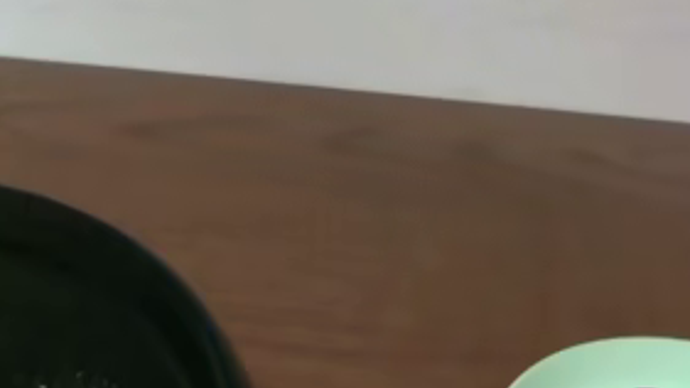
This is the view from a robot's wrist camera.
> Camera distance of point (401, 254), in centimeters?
44.6 centimeters
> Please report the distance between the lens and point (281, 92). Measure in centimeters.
61.2 centimeters
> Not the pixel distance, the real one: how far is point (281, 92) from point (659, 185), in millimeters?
265 millimeters
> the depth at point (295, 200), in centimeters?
47.8 centimeters
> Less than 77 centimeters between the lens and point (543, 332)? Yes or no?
Yes
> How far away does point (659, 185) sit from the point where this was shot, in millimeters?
561 millimeters
